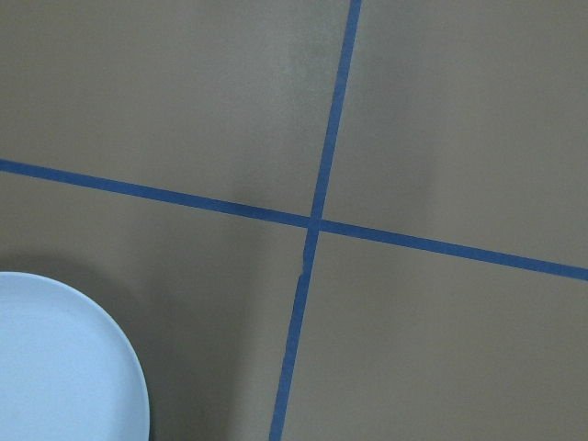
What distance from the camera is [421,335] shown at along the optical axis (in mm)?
357

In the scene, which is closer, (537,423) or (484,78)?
(537,423)

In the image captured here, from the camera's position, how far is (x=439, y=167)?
0.37m

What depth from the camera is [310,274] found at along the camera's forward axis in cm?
36.0

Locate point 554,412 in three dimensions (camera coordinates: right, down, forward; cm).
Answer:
(21.7, 16.2, 35.4)

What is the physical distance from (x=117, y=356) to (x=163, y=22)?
0.29m

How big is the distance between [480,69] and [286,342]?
0.30 m

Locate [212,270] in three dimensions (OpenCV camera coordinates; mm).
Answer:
(-69, 43, 357)

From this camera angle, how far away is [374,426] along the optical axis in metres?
0.35

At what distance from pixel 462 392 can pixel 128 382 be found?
0.27 m

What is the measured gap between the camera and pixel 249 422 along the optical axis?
0.34m

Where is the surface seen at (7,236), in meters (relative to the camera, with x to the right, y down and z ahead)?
(-0.241, 0.015, 0.355)

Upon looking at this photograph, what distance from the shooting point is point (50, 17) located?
0.38 m

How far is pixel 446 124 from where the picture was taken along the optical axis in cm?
37.9

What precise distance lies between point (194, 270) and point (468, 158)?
0.26 metres

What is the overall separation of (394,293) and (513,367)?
0.12 m

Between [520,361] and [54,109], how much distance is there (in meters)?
0.45

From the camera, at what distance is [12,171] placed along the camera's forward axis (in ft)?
1.19

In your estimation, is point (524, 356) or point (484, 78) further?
point (484, 78)

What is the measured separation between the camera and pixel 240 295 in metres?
0.36
